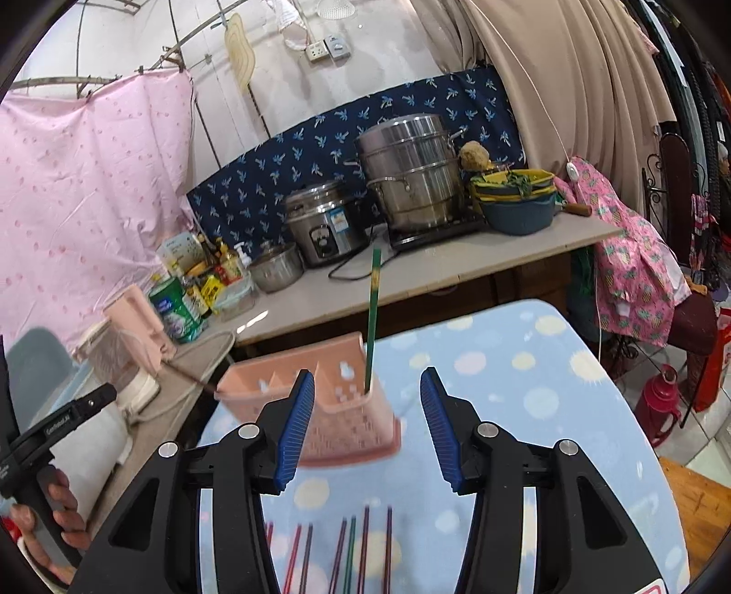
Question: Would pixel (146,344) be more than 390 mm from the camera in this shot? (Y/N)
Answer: Y.

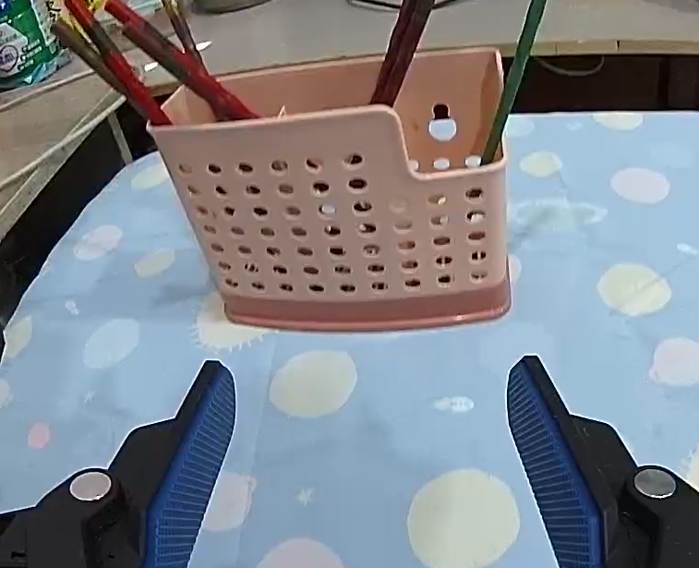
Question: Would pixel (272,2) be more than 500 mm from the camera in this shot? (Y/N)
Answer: Y.

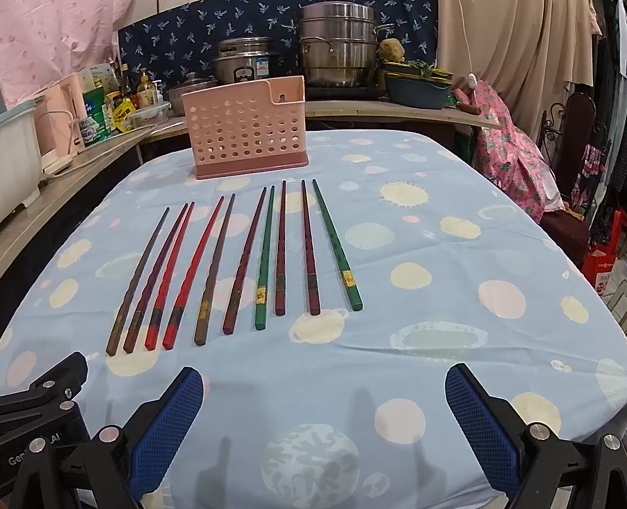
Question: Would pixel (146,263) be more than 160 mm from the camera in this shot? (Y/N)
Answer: Y.

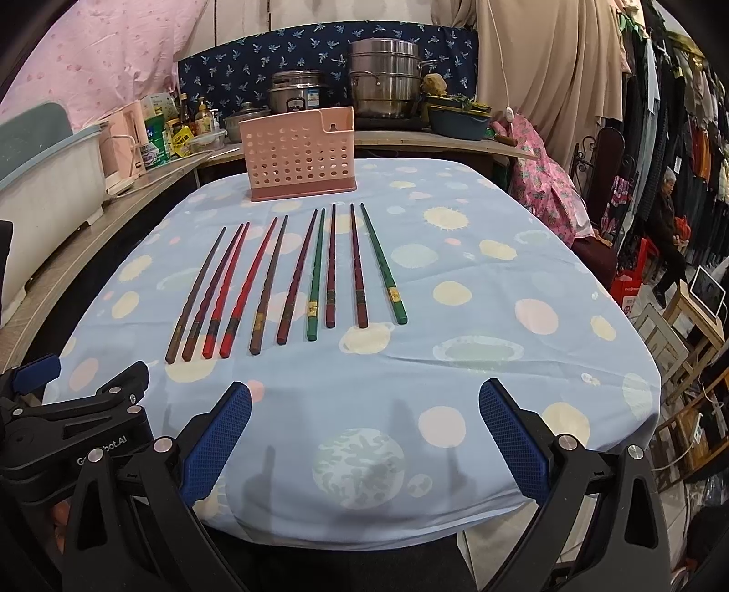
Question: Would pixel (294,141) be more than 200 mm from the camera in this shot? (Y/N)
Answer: Y.

